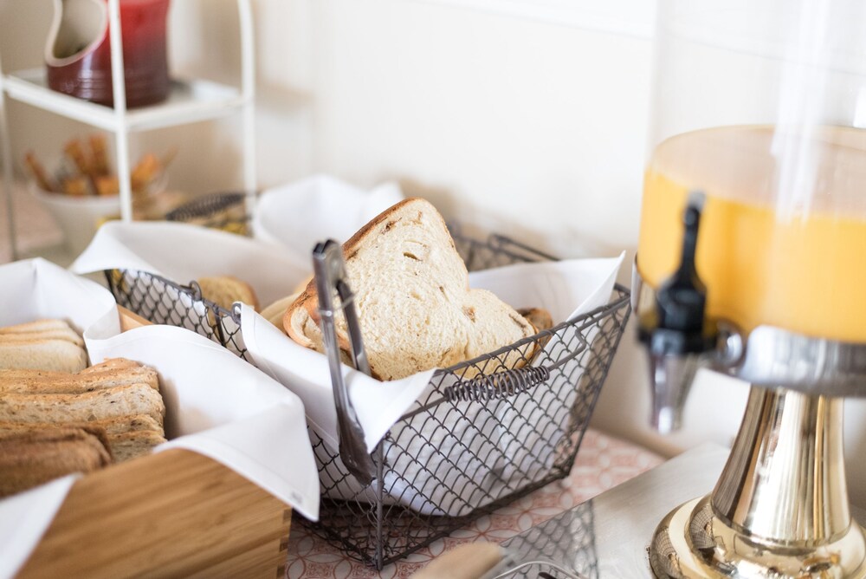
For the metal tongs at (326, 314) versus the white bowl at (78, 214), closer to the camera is the metal tongs.
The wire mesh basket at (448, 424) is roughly 24 centimeters across.
